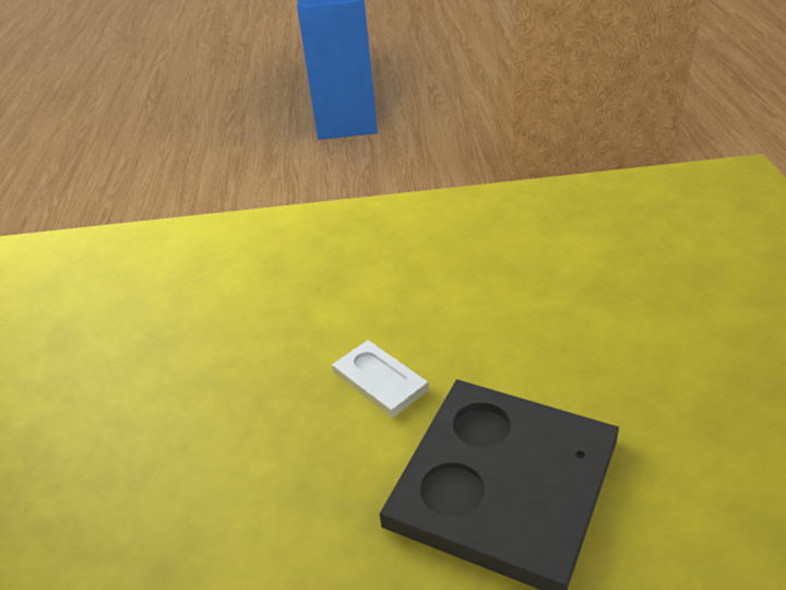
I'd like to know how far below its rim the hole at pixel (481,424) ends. 0.4 inches
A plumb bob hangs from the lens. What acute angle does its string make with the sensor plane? 39 deg
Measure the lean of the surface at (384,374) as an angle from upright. 89 deg
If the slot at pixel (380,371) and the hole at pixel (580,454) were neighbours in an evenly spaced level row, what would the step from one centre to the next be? 6.8 inches
